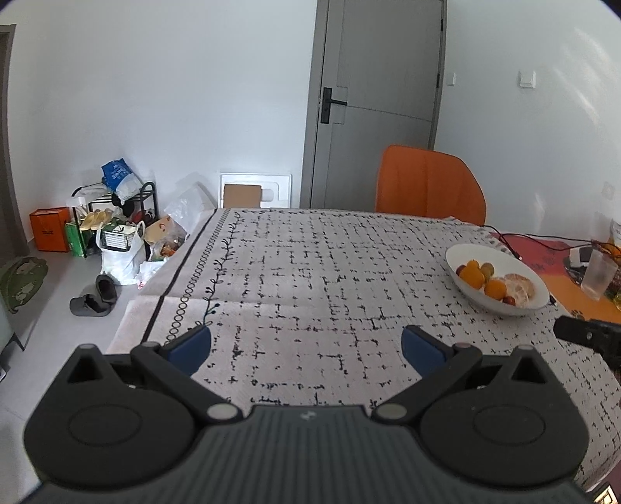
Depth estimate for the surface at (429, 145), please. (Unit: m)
1.787 m.
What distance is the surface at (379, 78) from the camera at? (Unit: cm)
155.3 cm.
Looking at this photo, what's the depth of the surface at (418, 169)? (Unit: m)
0.938 m.
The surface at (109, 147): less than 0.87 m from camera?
No.
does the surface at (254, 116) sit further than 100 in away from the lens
No.
